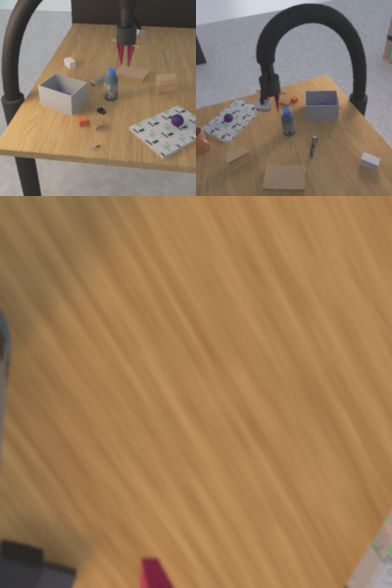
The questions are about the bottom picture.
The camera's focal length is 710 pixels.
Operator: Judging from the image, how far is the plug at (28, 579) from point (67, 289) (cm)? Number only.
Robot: 12.2
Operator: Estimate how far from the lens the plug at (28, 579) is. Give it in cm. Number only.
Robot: 29.3
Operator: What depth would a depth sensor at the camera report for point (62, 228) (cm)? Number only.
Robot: 23.8
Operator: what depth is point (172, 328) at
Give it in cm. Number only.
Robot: 26.6
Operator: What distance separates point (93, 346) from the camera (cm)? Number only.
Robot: 26.3
